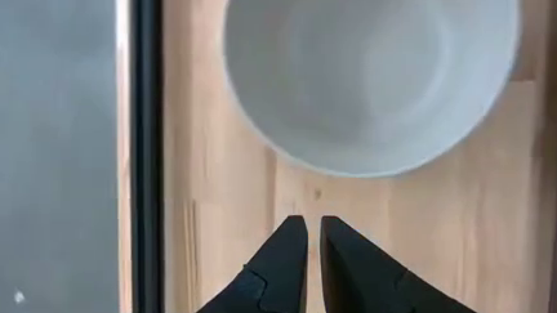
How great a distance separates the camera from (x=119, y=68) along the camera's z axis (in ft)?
1.124

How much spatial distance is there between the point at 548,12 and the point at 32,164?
157.0 centimetres

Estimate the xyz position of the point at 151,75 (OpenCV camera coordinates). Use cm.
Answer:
(-10.0, -6.4, 33.0)

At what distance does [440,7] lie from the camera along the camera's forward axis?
0.939 ft

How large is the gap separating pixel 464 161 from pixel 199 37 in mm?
221

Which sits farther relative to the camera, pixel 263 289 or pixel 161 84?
pixel 161 84

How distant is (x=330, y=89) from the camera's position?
30.7 cm

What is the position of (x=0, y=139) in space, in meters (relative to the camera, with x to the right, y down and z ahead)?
(-0.995, -0.060, 1.490)

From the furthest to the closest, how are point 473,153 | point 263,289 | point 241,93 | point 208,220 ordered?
point 208,220
point 473,153
point 241,93
point 263,289

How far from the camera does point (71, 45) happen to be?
1307mm

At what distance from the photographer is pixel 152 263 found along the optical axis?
343 mm

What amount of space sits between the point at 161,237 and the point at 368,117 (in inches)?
7.67

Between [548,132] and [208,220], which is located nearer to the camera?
[548,132]

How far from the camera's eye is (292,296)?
6.5cm

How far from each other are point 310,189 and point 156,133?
0.133 m

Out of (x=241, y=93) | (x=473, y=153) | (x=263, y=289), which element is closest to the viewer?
(x=263, y=289)

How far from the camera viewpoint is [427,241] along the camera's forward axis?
29.9cm

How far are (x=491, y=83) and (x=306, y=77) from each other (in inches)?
4.99

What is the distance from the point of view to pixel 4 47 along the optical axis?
1.453 metres

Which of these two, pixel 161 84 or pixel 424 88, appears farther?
pixel 161 84

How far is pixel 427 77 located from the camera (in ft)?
0.954

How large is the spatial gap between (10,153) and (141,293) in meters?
1.413

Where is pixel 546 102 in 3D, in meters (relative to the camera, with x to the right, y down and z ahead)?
(0.177, -0.036, 0.274)
